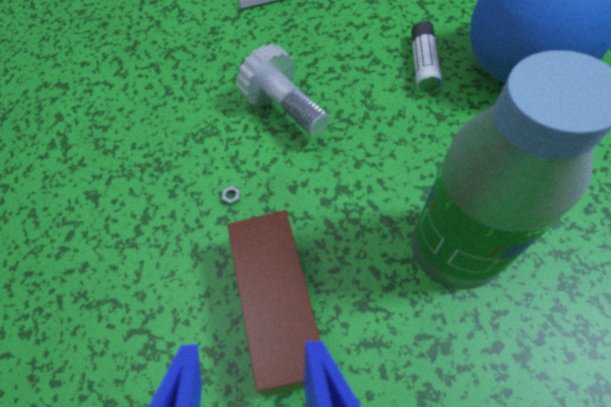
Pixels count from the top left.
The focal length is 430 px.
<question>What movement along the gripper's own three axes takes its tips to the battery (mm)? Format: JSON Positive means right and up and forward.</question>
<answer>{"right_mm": 112, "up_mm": 55, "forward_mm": 191}</answer>
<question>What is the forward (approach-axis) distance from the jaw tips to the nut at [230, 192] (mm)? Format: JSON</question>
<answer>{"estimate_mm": 146}</answer>
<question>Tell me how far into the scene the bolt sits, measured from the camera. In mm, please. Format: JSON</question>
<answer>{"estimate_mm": 262}</answer>
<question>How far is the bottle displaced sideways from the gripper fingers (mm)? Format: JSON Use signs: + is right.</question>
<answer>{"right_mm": 83}</answer>
